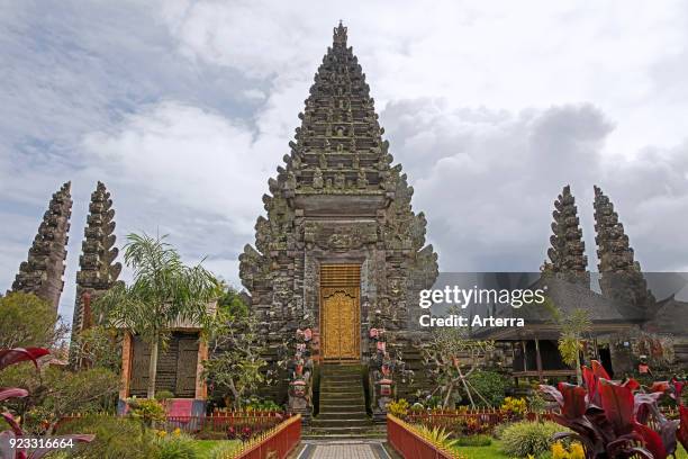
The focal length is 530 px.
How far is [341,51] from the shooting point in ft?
98.5

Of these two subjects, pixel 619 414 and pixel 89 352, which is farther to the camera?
pixel 89 352

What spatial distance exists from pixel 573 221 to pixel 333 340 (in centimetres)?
1820

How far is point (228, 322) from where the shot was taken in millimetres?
19281

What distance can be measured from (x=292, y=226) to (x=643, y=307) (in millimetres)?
16638

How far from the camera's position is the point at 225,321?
17.7m

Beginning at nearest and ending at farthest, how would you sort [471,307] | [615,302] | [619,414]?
[619,414] < [471,307] < [615,302]

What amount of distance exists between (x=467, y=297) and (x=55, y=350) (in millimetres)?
14821

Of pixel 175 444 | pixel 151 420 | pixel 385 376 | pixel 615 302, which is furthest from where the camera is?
pixel 615 302

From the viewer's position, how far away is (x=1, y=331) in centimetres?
891

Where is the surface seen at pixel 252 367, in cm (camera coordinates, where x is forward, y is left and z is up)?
(1655, 286, -429)

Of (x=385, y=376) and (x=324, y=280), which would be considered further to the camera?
(x=324, y=280)

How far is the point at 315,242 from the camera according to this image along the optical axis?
70.0ft

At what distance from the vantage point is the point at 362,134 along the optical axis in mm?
25422

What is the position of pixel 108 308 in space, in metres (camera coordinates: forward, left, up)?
(14.34, 6.36, -2.14)

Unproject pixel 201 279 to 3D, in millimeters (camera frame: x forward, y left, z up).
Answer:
(13320, 3569, -1255)

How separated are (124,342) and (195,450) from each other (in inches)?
352

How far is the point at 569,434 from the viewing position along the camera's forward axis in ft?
13.1

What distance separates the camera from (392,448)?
12055mm

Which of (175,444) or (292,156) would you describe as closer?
(175,444)

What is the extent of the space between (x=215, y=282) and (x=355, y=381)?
22.8 feet

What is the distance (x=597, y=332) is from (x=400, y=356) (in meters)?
9.80

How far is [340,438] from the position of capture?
48.9 ft
